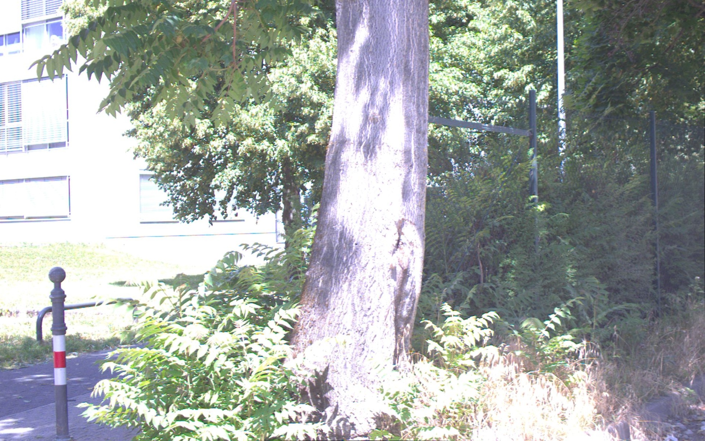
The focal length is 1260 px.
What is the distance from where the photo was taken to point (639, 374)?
325 inches

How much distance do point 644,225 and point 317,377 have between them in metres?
5.33

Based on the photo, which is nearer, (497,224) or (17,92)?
(497,224)

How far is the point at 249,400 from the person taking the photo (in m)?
5.98

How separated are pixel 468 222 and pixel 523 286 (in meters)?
0.61

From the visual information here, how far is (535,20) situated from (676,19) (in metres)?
5.22

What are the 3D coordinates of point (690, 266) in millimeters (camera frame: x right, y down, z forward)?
(3284, 484, 12142)

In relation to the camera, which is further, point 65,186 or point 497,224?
point 65,186

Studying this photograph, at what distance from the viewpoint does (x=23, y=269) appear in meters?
29.6

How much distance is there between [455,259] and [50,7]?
33.9 m

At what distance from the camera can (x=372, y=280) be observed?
6013mm

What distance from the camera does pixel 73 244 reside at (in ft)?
116

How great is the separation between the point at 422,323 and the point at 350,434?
0.84 metres

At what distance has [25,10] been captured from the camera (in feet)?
131

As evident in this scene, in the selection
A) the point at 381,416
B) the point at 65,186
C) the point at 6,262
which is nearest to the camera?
the point at 381,416

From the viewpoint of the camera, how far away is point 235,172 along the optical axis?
21.9m

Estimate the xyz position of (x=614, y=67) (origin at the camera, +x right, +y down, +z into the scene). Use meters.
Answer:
(3.18, -1.78, 15.16)

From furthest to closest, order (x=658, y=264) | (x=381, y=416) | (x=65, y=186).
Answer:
(x=65, y=186) > (x=658, y=264) > (x=381, y=416)

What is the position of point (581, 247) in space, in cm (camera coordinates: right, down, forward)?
(174, 24, 949)

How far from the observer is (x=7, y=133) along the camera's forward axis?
40605mm

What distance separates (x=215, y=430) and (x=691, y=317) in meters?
5.53

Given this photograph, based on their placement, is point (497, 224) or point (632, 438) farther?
point (497, 224)

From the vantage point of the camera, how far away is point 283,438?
557 cm
